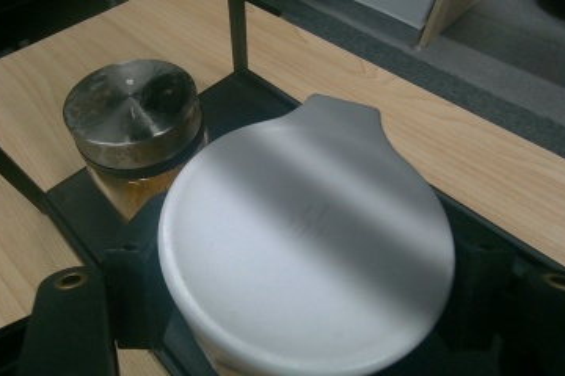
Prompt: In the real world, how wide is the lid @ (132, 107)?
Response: Close to 5.9 cm.

